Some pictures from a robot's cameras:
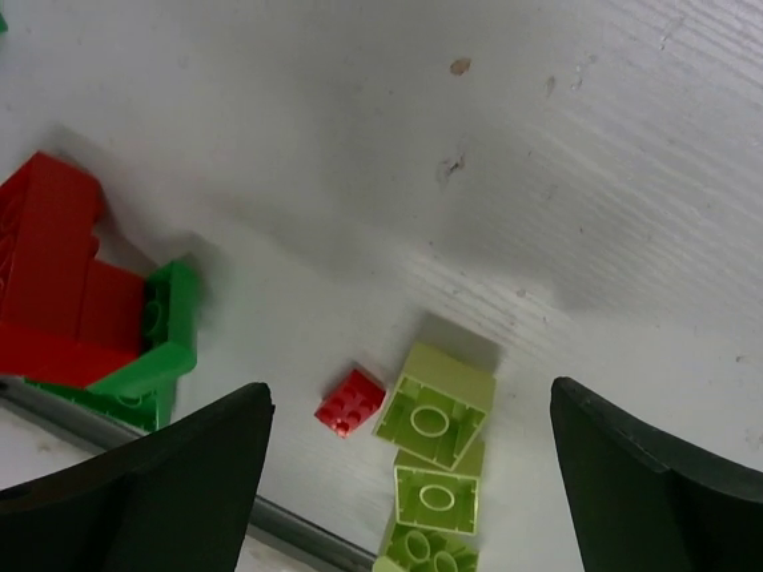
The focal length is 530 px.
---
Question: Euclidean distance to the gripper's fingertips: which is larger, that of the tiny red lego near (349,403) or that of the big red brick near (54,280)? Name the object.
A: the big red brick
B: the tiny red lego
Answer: A: the big red brick

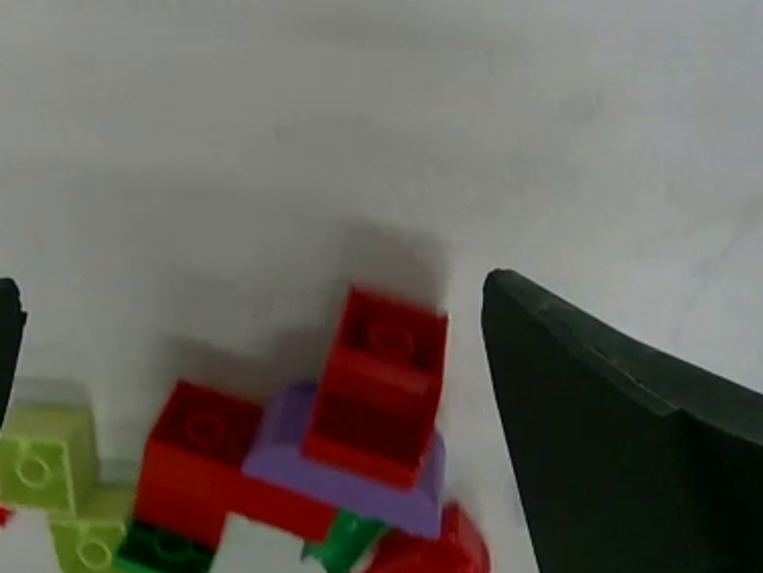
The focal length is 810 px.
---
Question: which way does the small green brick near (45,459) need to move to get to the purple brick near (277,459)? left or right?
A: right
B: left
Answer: A: right

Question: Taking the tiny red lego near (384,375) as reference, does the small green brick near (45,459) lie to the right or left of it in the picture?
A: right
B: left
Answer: B: left

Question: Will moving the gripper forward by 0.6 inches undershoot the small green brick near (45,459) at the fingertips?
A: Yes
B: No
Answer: A: Yes

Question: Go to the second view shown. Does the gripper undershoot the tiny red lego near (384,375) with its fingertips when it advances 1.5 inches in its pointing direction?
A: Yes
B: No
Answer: B: No

